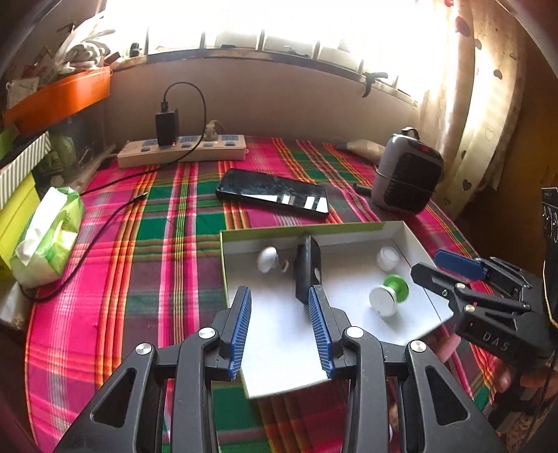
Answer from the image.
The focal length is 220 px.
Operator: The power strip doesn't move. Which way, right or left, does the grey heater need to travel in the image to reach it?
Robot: left
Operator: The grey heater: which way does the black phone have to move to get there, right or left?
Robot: right
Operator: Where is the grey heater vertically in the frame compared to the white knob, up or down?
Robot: up
